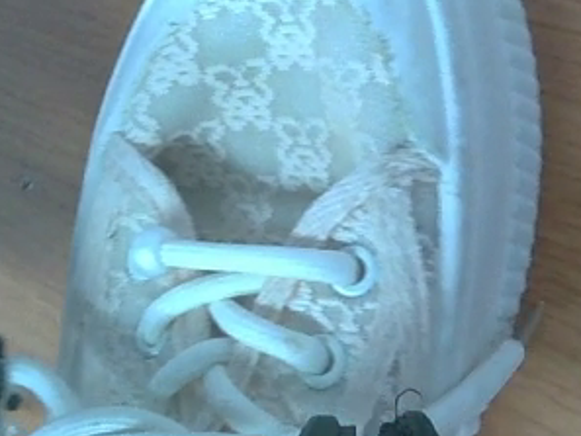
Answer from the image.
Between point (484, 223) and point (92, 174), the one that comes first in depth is point (484, 223).
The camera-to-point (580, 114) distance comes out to 16.4 cm.
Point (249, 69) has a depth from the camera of 15.7 cm.
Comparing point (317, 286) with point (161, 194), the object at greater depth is point (161, 194).
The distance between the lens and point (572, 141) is 16.4 cm.
